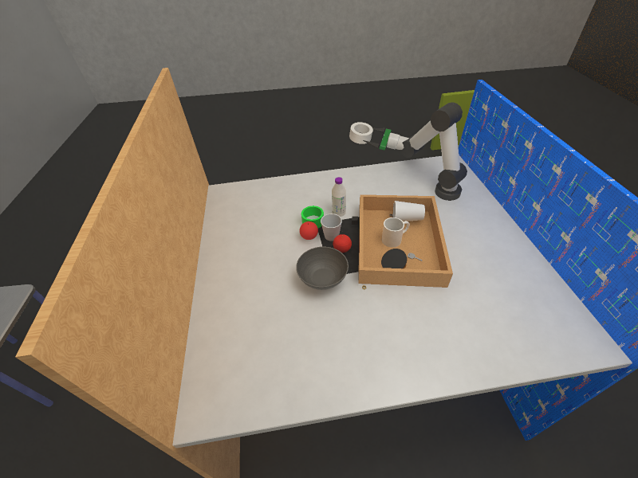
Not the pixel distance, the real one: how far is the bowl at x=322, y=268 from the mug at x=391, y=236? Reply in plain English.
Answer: The segment joining the bowl at x=322, y=268 and the mug at x=391, y=236 has a length of 28 cm.
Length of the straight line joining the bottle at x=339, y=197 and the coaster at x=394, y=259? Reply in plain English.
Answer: In the real scene, the bottle at x=339, y=197 and the coaster at x=394, y=259 are separated by 33 cm, point to point.
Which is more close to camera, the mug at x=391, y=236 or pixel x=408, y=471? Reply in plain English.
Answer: In this photo, of the mug at x=391, y=236 and pixel x=408, y=471, the one closer to the camera is the mug at x=391, y=236.
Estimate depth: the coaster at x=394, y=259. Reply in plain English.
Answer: The distance between the lens and the coaster at x=394, y=259 is 119 cm.
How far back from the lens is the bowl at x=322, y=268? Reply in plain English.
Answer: The distance from the camera to the bowl at x=322, y=268 is 121 cm.
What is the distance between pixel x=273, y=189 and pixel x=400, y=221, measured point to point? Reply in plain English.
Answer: Taking depth into account, pixel x=273, y=189 and pixel x=400, y=221 are 63 cm apart.
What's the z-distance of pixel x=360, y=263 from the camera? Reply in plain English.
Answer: Measured from the camera, pixel x=360, y=263 is 112 cm away.
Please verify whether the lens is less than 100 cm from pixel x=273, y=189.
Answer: no
